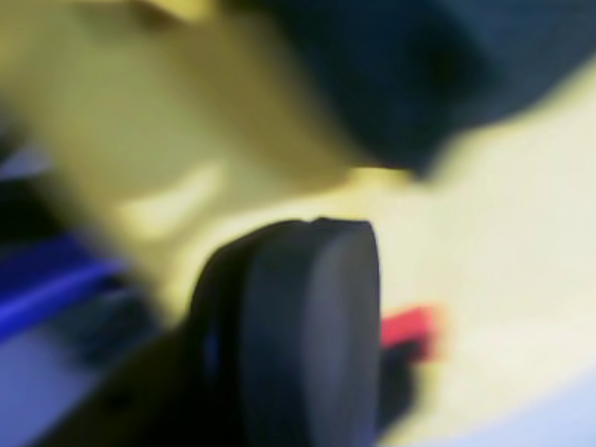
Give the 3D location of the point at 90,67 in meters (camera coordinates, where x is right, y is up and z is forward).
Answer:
(-0.031, 0.024, 0.151)

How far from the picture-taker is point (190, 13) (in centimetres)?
14.7

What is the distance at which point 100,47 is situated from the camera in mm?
148

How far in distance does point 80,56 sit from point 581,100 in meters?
0.10

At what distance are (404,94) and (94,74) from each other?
5.6cm

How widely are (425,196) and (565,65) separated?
44 mm

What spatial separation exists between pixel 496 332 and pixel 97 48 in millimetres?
161

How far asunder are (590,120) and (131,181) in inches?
4.00

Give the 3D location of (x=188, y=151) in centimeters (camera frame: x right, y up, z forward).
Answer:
(-1.9, 1.3, 17.0)

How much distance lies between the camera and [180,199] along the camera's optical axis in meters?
0.18

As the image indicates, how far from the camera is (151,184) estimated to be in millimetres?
175

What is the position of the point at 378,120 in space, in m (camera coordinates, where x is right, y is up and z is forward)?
(0.017, 0.021, 0.176)

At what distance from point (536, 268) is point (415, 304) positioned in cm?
3.9

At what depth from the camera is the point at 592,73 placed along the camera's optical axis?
18.1 cm

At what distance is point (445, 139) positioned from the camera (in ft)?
0.61

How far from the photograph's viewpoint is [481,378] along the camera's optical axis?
0.29m

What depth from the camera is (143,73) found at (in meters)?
0.15

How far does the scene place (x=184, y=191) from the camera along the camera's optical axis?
17.8 cm
